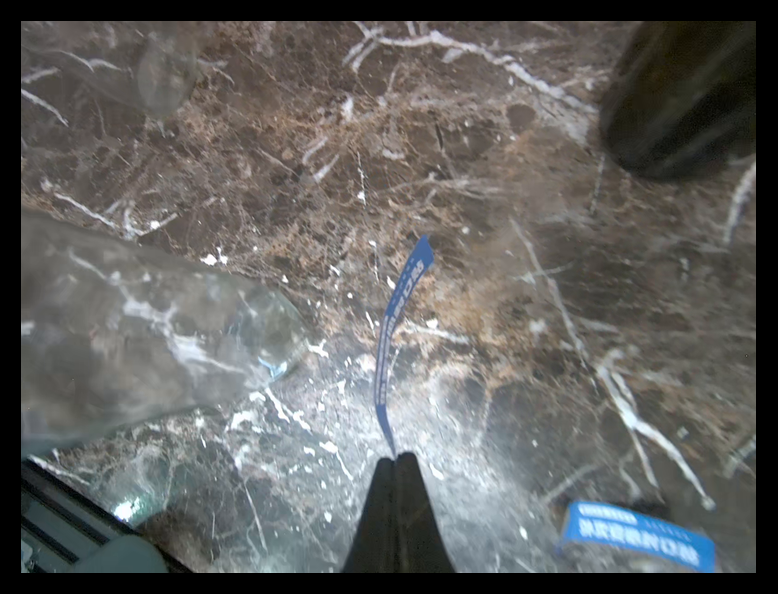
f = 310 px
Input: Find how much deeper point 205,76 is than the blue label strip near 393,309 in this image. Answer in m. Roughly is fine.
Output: approx. 0.05 metres
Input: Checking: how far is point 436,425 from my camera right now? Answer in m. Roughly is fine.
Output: approx. 0.19 metres
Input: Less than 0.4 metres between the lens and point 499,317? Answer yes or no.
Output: yes
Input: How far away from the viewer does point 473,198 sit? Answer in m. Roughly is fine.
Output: approx. 0.19 metres
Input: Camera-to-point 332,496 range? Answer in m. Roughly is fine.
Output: approx. 0.21 metres
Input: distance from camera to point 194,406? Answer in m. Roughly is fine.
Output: approx. 0.24 metres
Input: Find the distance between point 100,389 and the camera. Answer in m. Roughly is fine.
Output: approx. 0.27 metres
